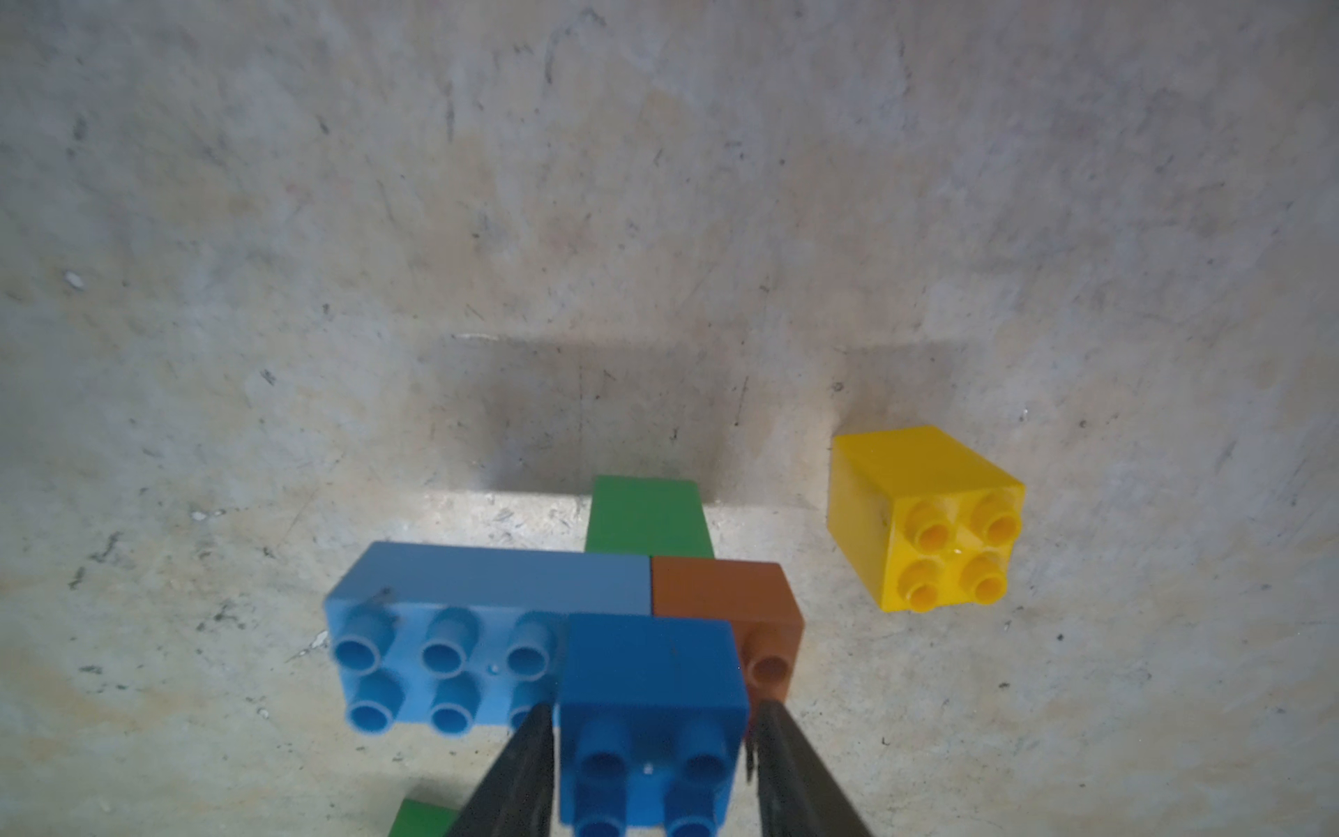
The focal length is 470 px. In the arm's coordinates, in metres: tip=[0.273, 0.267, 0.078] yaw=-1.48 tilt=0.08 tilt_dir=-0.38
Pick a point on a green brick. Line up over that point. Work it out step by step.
Green brick: at (648, 518)
Spot straight below the gripper: (665, 712)
Gap right in the image ≈ -0.004 m
Gap up in the image ≈ 0.016 m
Image right, in the arm's axes = (cos(yaw), sin(yaw)) = (cos(-1.48), sin(-1.48)) = (0.091, -0.996)
Image up, in the arm's axes = (-sin(yaw), cos(yaw)) = (0.996, 0.091)
Move = gap right × image right + gap up × image up = -0.004 × (0.091, -0.996) + 0.016 × (0.996, 0.091) = (0.016, 0.005) m
Target = tip + move = (0.273, 0.267) + (0.016, 0.005) = (0.289, 0.272) m
Distance to move = √(0.016² + 0.005²) = 0.017 m
Already lined up (within 0.02 m)? 0.017 < 0.02, so yes
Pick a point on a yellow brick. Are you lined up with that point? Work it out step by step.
Yellow brick: at (923, 503)
Spot straight below the gripper: (665, 712)
Gap right in the image ≈ 0.063 m
Gap up in the image ≈ 0.028 m
Image right, in the arm's axes = (cos(yaw), sin(yaw)) = (cos(-1.48), sin(-1.48)) = (0.091, -0.996)
Image up, in the arm's axes = (-sin(yaw), cos(yaw)) = (0.996, 0.091)
Move = gap right × image right + gap up × image up = 0.063 × (0.091, -0.996) + 0.028 × (0.996, 0.091) = (0.034, -0.060) m
Target = tip + move = (0.273, 0.267) + (0.034, -0.060) = (0.307, 0.207) m
Distance to move = √(0.034² + (-0.060)²) = 0.069 m
Lined up (within 0.02 m)? 0.069 ≥ 0.02, so no
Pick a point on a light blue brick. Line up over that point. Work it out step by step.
Light blue brick: at (448, 620)
Spot straight below the gripper: (665, 712)
Gap right in the image ≈ -0.044 m
Gap up in the image ≈ 0.018 m
Image right, in the arm's axes = (cos(yaw), sin(yaw)) = (cos(-1.48), sin(-1.48)) = (0.091, -0.996)
Image up, in the arm's axes = (-sin(yaw), cos(yaw)) = (0.996, 0.091)
Move = gap right × image right + gap up × image up = -0.044 × (0.091, -0.996) + 0.018 × (0.996, 0.091) = (0.014, 0.045) m
Target = tip + move = (0.273, 0.267) + (0.014, 0.045) = (0.287, 0.312) m
Distance to move = √(0.014² + 0.045²) = 0.047 m
Already lined up (within 0.02 m)? 0.047 ≥ 0.02, so no
